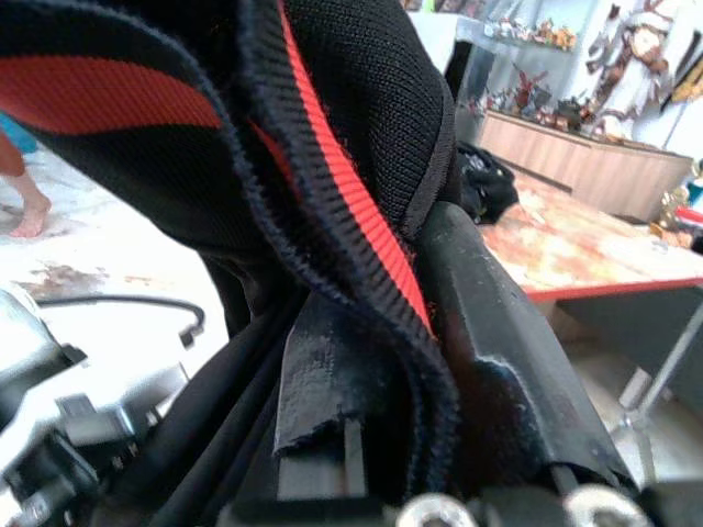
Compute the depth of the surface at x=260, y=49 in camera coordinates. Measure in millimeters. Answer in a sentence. From the lens, the surface at x=260, y=49 is about 64 millimetres away.
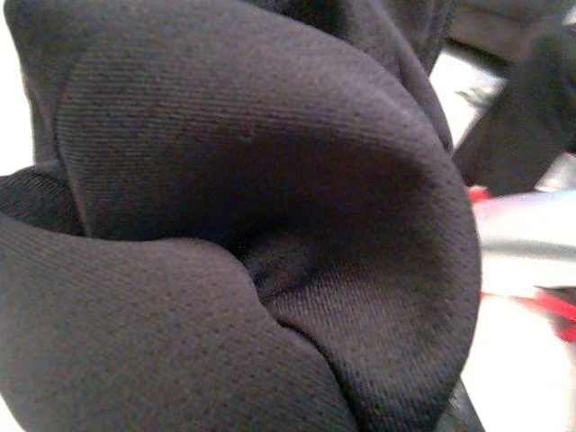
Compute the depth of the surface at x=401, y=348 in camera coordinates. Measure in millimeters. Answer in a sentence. From the lens, the surface at x=401, y=348 is about 58 millimetres away.
